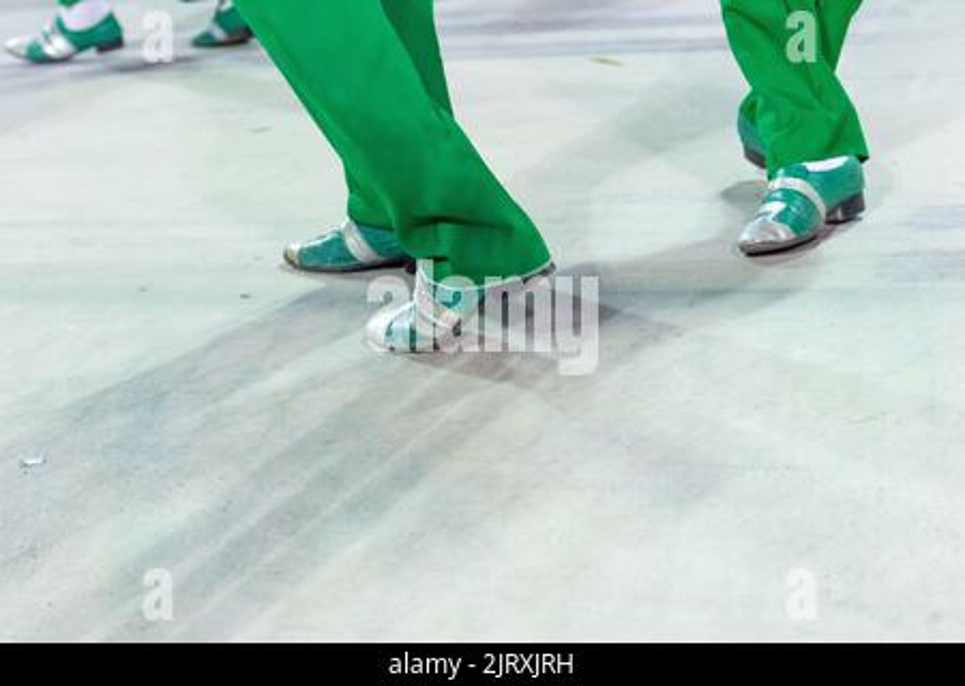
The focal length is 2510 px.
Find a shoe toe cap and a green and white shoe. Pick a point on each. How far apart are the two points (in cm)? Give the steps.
Shoe toe cap: pixel (766, 236), depth ≈ 375.9 cm
Green and white shoe: pixel (438, 314), depth ≈ 356.2 cm
Offset in the image plane ≈ 50.1 cm
Depth offset = 375.9 − 356.2 = 19.7 cm
Total distance = √(offset in the image plane² + depth offset²) = √(50.1² + 19.7²) = 53.8 cm
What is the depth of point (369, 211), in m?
3.83
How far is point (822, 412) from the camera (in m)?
3.25
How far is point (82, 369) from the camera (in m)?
3.62
